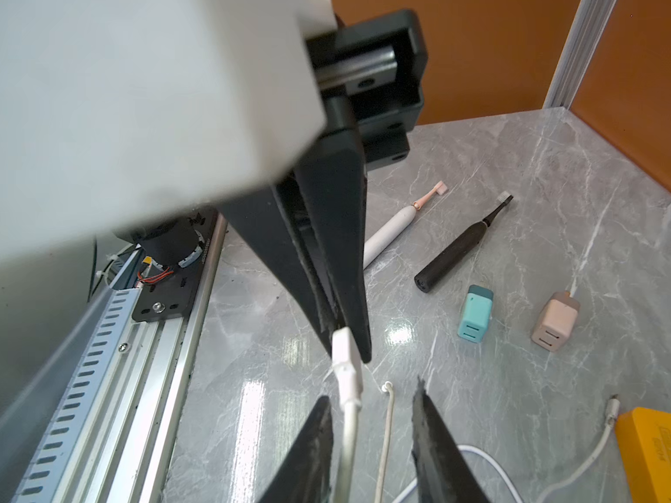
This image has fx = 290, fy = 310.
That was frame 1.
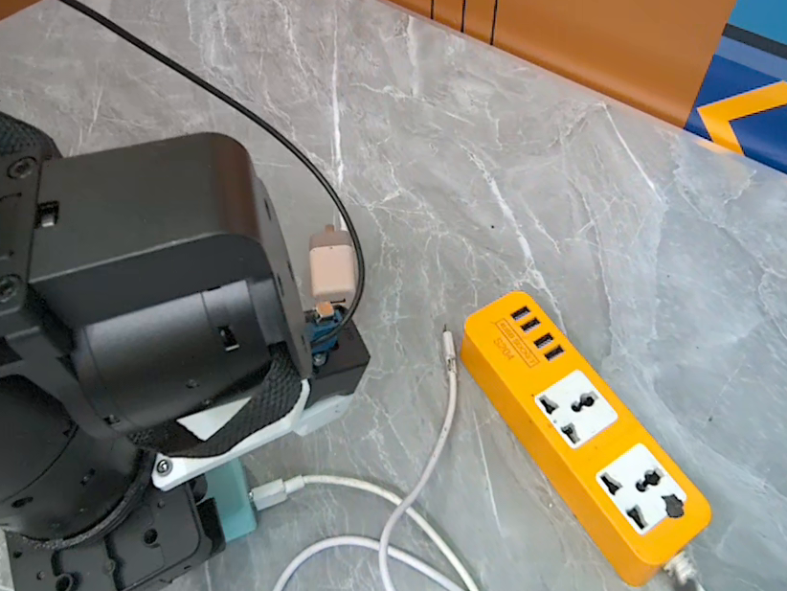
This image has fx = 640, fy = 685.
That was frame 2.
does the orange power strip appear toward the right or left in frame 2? right
